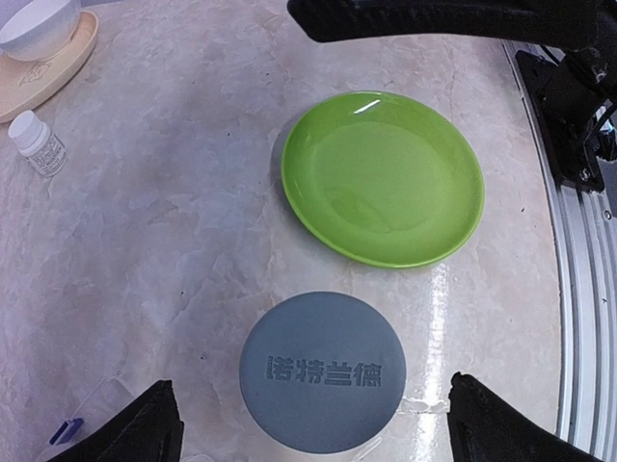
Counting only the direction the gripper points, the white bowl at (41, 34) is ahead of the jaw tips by 10.4 inches.
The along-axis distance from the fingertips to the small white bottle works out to 6.2 inches.
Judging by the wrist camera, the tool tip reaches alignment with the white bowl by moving up.
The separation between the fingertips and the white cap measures 10.9 inches.
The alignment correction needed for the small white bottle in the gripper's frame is 8.7 inches left and 2.3 inches up.
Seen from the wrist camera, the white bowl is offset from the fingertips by 11.9 inches left.
